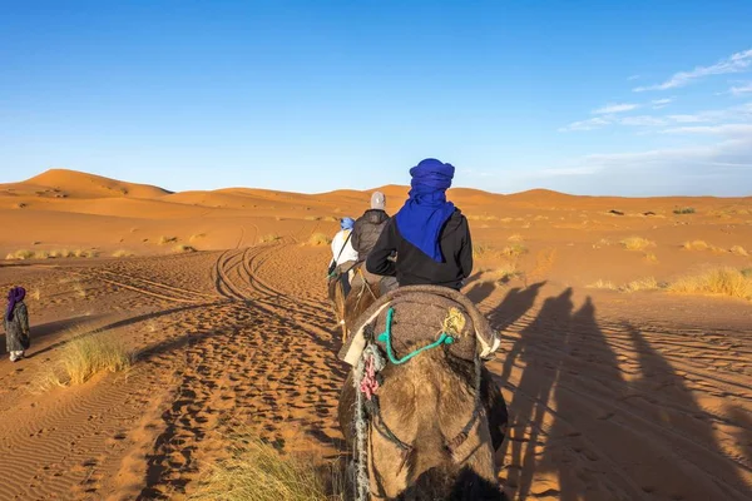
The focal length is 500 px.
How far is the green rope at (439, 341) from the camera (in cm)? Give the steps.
Edge pixels: (387, 310), (454, 342)
True size: about 38.4 cm
Size in pixels = sqrt((454 - 387)^2 + (342 - 310)^2) = 74 px
Distance from the camera = focal length * true size / size in pixels = 500 * 38.4 / 74 = 259.5 cm
